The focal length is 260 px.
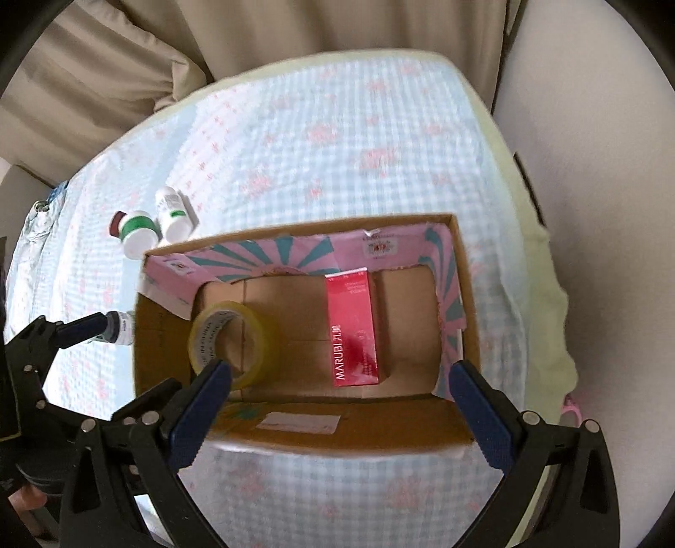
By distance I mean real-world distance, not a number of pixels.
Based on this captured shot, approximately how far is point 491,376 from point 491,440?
21.1cm

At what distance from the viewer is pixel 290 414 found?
8.80 inches

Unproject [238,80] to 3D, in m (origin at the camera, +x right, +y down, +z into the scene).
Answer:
(-0.261, -0.548, 0.482)

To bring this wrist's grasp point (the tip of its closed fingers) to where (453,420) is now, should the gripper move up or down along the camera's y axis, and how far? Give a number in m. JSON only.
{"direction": "down", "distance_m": 0.073}

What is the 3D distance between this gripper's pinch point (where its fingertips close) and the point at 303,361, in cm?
15.9

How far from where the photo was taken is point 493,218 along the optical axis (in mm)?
273

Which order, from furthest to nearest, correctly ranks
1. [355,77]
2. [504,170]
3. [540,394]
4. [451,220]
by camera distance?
[355,77] → [504,170] → [540,394] → [451,220]

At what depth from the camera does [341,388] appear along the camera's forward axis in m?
0.260

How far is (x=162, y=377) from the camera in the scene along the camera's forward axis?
0.244 m

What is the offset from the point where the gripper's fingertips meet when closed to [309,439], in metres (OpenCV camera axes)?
(-0.023, 0.081, 0.044)

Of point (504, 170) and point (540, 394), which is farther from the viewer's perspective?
point (504, 170)

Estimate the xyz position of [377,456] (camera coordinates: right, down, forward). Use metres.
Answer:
(0.028, 0.119, 0.151)

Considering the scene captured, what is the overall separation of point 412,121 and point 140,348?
1.608 ft

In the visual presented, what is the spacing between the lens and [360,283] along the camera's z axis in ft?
0.812

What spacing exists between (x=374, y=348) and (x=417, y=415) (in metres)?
0.074

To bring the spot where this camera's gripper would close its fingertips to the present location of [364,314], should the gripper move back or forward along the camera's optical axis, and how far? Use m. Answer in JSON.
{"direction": "forward", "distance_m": 0.110}

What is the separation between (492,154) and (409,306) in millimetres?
271

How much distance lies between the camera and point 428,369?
0.247m

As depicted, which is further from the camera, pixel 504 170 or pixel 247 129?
pixel 247 129

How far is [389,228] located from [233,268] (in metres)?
0.180

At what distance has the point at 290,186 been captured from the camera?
342 millimetres

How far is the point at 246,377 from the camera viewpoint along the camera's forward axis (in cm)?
25.2

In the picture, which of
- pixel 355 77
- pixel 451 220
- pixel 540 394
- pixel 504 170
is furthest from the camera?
pixel 355 77

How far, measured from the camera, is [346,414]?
0.733ft

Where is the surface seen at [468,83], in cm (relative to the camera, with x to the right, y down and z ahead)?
(26.5, -41.3, 34.9)

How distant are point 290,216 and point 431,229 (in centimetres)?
19.6

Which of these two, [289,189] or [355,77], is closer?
[289,189]
